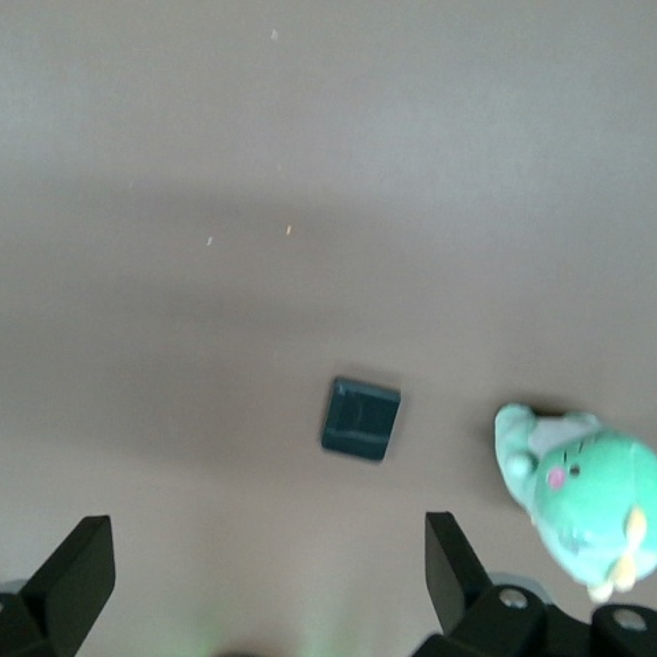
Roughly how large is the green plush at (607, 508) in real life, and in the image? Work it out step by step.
Real size ≈ 15.1 cm
Opposite edges: (547, 418), (650, 572)
Size in the image = √((650 − 547)² + (572 − 418)²) = 185 px
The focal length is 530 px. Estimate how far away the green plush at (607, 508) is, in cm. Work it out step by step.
Depth = focal length × real size / size in the image = 530 × 15.1 / 185 = 43.3 cm
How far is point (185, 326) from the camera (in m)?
0.58
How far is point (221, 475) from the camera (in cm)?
62.4
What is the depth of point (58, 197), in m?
0.55
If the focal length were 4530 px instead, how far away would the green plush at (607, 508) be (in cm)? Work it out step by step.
Depth = focal length × real size / size in the image = 4530 × 15.1 / 185 = 369.7 cm
